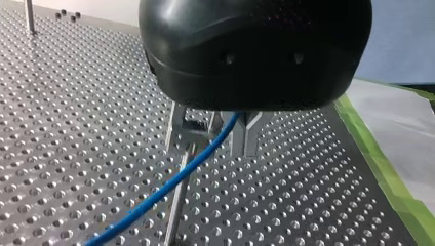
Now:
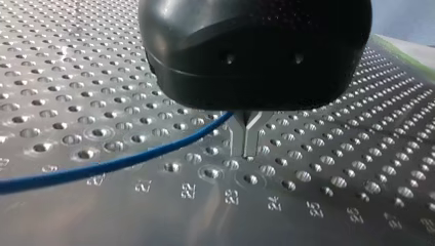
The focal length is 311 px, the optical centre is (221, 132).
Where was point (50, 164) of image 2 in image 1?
out of view
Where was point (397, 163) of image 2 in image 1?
out of view
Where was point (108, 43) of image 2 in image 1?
[42, 165]
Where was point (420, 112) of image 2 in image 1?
[336, 222]
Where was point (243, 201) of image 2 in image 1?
out of view
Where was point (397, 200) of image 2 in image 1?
out of view
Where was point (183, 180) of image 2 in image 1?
out of view
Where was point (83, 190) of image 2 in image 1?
out of view
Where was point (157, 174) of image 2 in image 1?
out of view
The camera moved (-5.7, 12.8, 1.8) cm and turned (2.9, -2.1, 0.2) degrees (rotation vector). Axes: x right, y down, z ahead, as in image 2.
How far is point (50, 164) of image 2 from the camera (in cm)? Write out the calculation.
Match in image 1: out of view, so can't triangulate
Estimated depth ≈ 13.6 cm
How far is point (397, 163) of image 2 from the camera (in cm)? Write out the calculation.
Match in image 1: out of view, so can't triangulate
Estimated depth ≈ 20.3 cm
